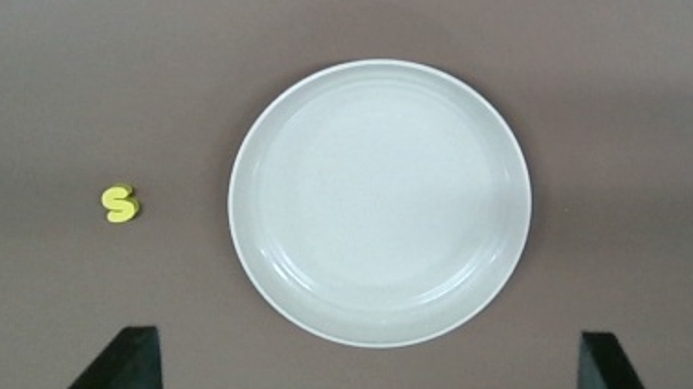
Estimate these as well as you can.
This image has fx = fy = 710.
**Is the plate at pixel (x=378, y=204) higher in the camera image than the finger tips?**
yes

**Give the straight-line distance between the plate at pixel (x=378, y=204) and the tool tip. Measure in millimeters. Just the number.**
323

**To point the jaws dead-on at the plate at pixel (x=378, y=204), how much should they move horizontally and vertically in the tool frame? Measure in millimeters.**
16 to the left, then 56 down

